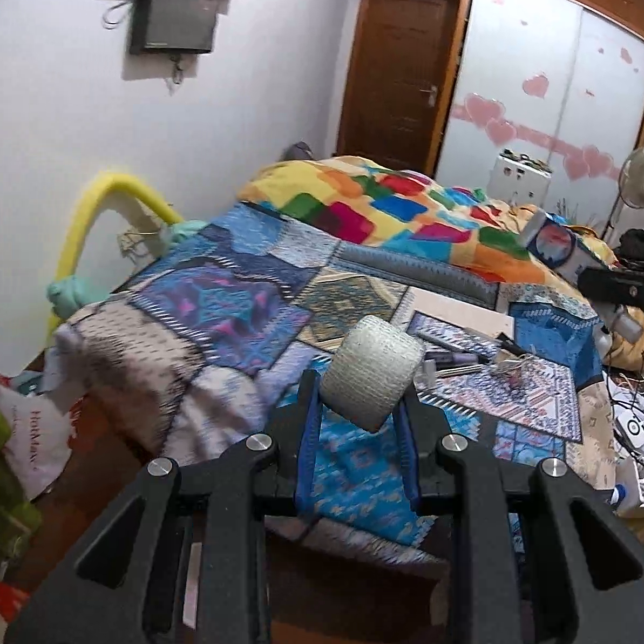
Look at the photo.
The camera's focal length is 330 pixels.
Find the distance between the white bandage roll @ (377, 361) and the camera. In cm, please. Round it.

I'd say 10 cm.

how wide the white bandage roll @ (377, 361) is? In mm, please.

24 mm wide.

